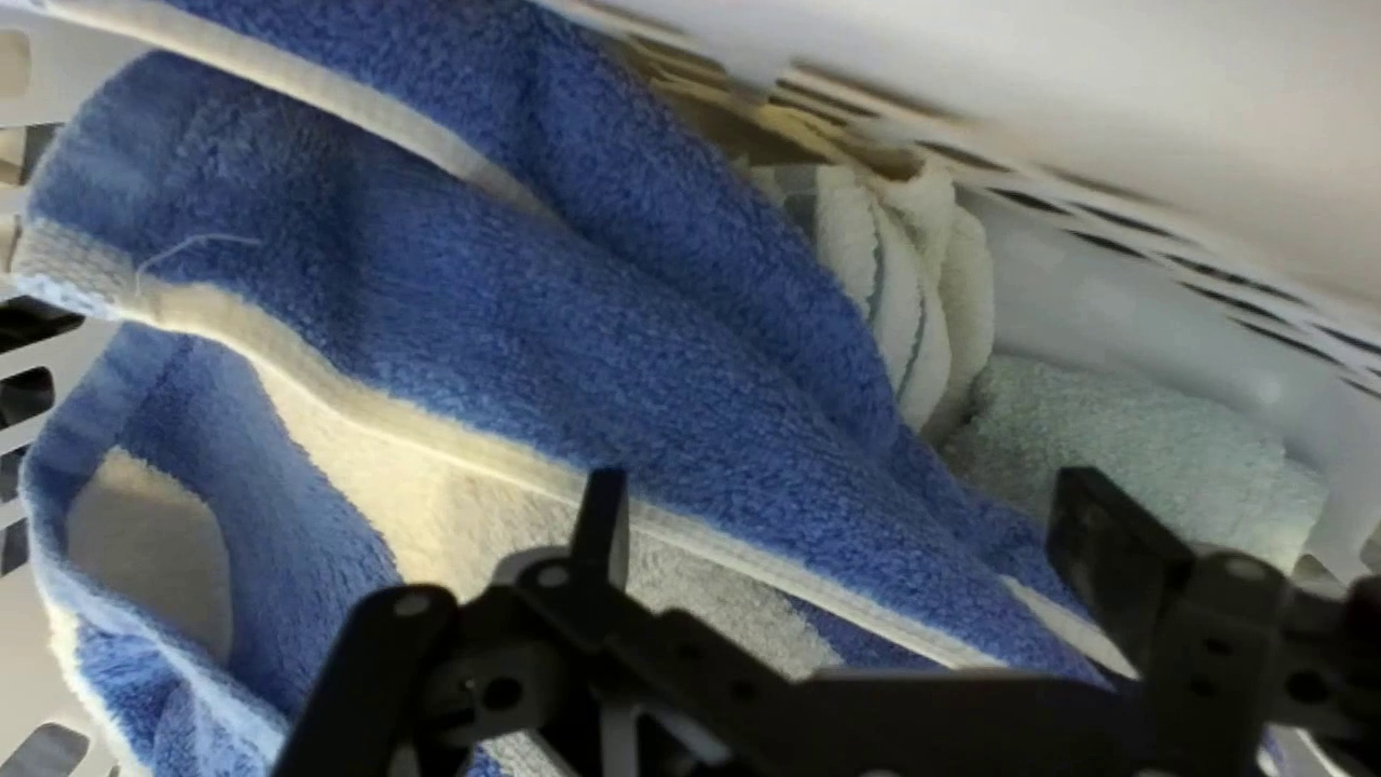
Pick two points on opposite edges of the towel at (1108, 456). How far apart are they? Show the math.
Physical size ≈ 12.9 cm
Endpoints: (964, 426), (1323, 501)
Size in pixels = √((1323 - 964)² + (501 - 426)²) = 367 px
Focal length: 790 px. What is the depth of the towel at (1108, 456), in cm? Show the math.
Depth = focal length · physical size / size in pixels = 790 · 12.9 / 367 = 27.8 cm
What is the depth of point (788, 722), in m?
0.078
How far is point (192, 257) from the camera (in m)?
0.144
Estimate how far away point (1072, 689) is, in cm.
9.4
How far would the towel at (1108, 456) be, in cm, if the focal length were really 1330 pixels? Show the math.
Depth = focal length · physical size / size in pixels = 1330 · 12.9 / 367 = 46.7 cm
